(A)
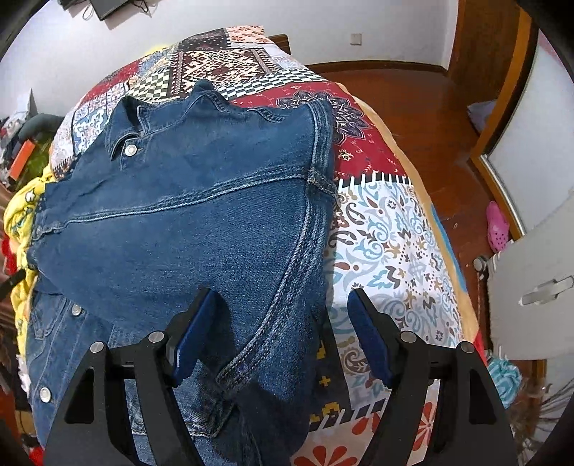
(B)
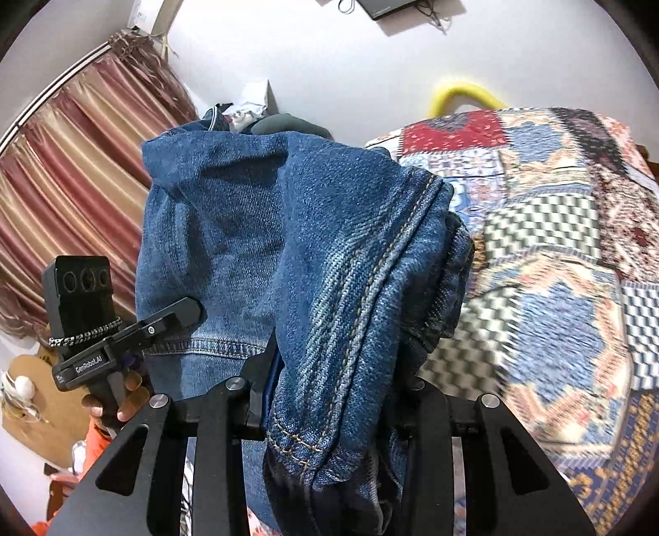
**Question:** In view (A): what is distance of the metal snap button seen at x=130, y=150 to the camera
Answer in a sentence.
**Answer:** The depth is 22.4 centimetres.

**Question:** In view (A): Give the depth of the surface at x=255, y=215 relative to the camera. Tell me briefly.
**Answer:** Somewhere near 14.2 centimetres.

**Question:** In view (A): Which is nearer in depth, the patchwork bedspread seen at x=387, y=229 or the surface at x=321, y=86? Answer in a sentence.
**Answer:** That's the patchwork bedspread seen at x=387, y=229.

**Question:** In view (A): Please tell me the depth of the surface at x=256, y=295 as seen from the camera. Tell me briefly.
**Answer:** Depth: 12.0 centimetres.

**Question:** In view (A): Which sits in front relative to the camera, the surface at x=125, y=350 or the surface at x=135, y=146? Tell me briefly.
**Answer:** The surface at x=125, y=350, by the look of it.

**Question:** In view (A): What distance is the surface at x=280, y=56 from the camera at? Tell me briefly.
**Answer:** Roughly 39.7 centimetres.

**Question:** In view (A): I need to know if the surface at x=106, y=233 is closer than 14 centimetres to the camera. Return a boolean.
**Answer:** false

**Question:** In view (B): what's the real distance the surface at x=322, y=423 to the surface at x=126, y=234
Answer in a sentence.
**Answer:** That's roughly 178.0 centimetres.

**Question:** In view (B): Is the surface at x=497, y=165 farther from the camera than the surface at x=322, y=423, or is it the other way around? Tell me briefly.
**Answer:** The surface at x=497, y=165, I'd say.

